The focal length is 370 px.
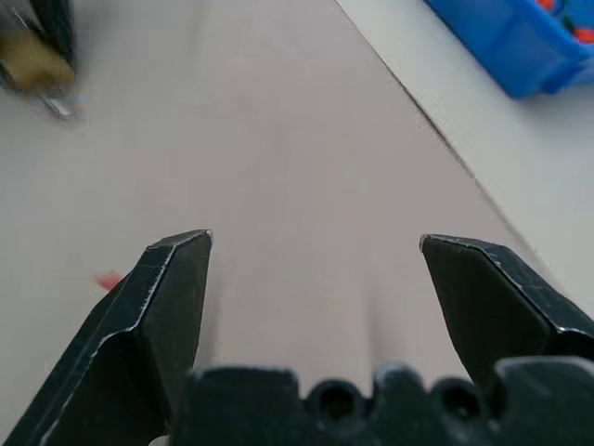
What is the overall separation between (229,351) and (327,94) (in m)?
0.180

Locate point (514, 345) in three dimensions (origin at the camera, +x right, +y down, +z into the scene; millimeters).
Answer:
(39, 22, 64)

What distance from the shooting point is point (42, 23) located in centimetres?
17.0

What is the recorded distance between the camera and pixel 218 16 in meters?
0.249

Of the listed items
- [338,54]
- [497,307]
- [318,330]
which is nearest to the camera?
[497,307]

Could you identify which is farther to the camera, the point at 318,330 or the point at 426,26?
the point at 426,26

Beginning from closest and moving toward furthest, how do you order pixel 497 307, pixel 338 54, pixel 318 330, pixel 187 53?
pixel 497 307, pixel 318 330, pixel 187 53, pixel 338 54

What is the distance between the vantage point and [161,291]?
0.211 feet

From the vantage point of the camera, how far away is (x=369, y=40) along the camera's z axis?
0.300 m

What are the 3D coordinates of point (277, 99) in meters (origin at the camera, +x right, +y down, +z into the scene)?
(-0.009, -0.076, 0.226)

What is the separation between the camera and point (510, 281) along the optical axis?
6.6cm

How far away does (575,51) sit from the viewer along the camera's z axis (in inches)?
10.23

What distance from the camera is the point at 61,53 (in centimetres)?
17.4

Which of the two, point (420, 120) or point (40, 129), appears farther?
point (420, 120)

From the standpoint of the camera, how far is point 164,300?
65 millimetres

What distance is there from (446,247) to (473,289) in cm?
1.4

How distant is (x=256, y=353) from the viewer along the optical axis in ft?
0.459

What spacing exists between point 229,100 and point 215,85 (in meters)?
0.014

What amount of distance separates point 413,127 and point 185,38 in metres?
0.163

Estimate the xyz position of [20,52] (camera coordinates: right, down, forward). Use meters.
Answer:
(-0.124, -0.078, 0.165)

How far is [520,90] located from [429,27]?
0.110 metres

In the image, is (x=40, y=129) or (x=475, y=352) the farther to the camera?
(x=40, y=129)

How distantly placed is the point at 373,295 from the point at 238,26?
202 mm
